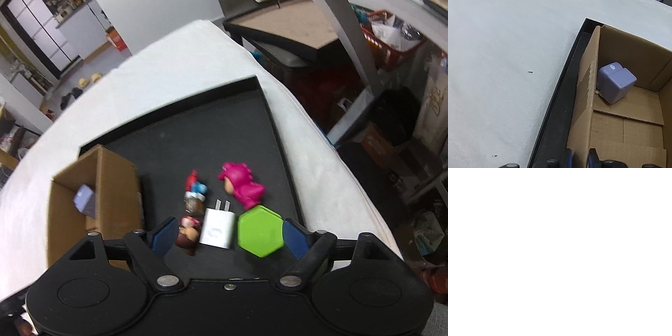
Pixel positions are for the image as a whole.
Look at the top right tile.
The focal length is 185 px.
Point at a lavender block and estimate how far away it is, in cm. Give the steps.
Location: (616, 83)
Edge pixels: (600, 96), (625, 67)
Apparent size = sqrt((625 - 600)^2 + (96 - 67)^2) = 38 px
Actual size ≈ 5.0 cm
Distance from the camera = focal length * actual size / apparent size = 185 * 5.0 / 38 = 24.3 cm
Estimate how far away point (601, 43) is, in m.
0.224
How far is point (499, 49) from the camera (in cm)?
27.4
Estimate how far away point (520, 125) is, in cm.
22.2
